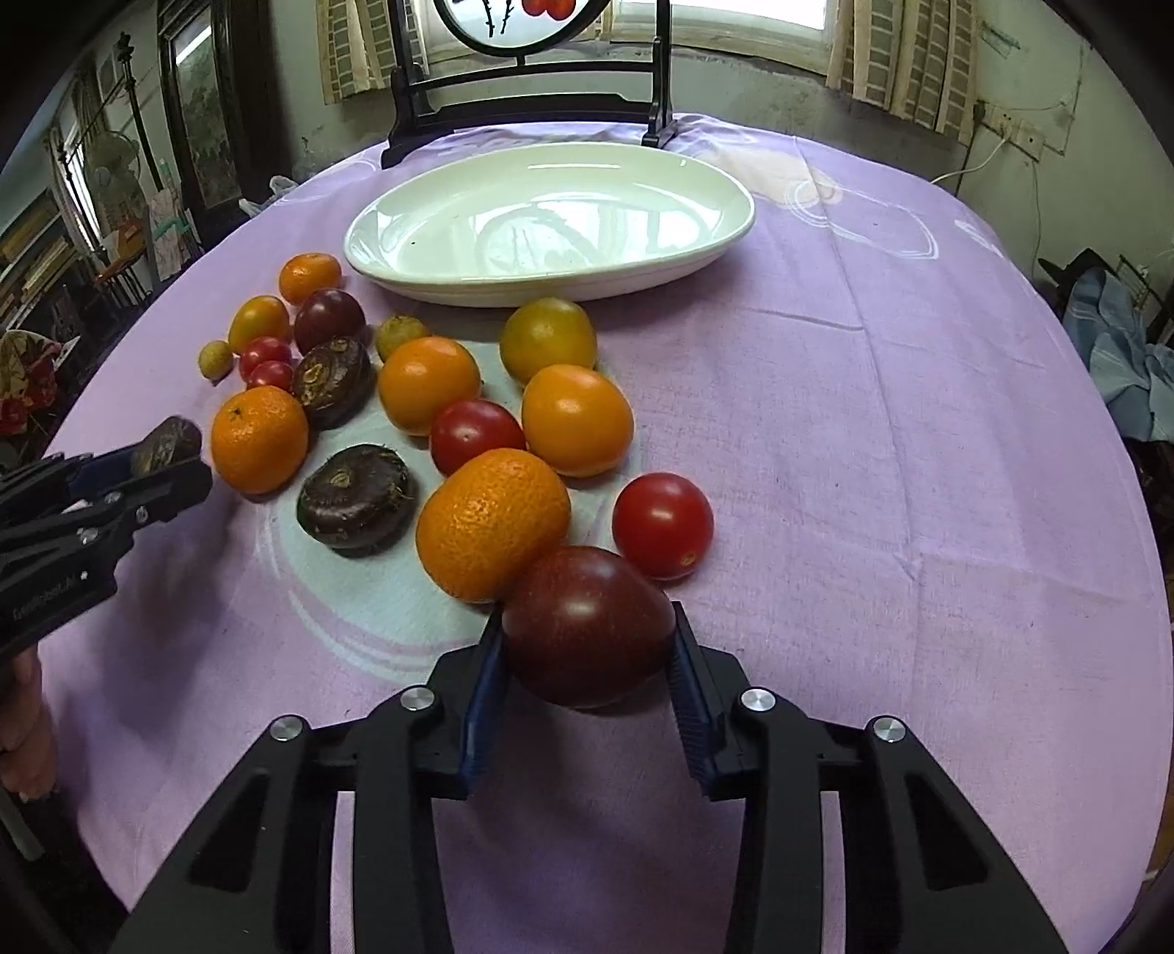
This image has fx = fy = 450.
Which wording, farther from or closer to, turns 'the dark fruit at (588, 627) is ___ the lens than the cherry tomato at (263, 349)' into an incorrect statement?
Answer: Farther from.
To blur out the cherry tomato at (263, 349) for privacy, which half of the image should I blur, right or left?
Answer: Left.
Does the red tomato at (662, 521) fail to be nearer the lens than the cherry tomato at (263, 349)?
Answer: No.
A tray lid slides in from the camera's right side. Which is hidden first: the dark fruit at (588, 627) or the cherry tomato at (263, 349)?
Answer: The dark fruit.
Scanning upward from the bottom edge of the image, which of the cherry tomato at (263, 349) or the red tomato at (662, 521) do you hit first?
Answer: The red tomato.
